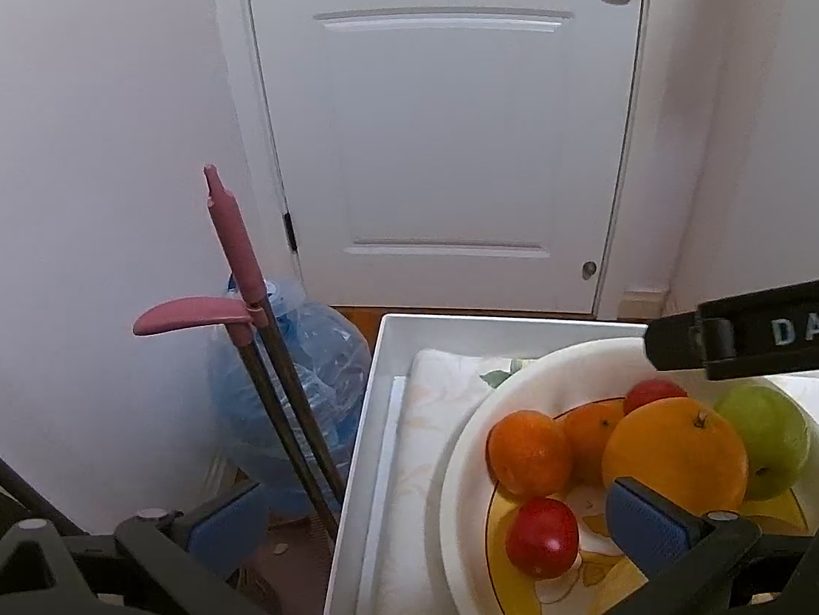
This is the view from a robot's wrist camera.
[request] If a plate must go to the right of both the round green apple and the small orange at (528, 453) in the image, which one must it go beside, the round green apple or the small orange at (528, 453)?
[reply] the round green apple
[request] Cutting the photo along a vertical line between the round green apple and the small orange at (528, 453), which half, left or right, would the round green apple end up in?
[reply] right
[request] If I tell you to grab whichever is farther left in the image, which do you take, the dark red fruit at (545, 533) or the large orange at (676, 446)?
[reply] the dark red fruit
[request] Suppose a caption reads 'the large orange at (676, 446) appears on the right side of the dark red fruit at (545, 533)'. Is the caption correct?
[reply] yes
